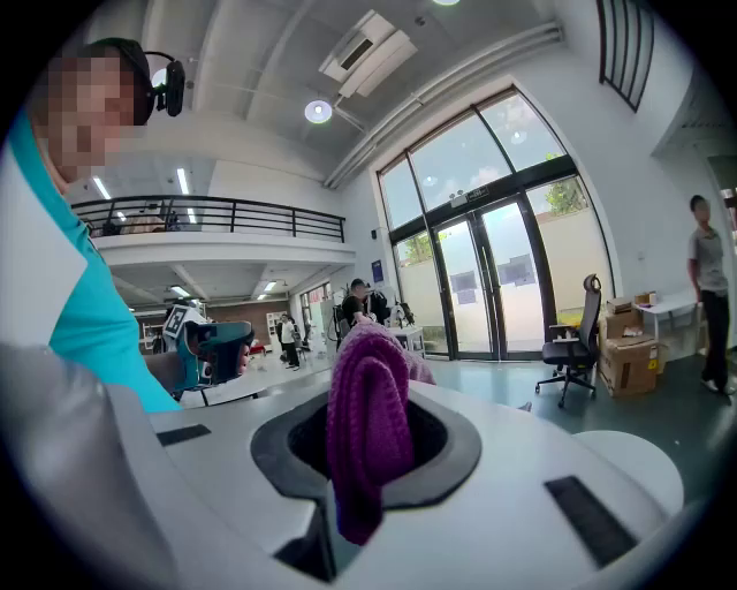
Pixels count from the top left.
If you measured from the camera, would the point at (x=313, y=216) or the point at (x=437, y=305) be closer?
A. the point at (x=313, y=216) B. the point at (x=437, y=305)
B
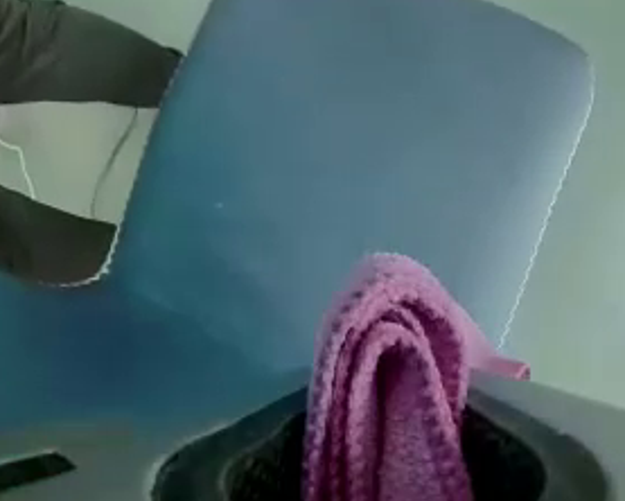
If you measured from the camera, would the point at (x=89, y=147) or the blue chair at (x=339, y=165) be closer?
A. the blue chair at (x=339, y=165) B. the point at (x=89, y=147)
A
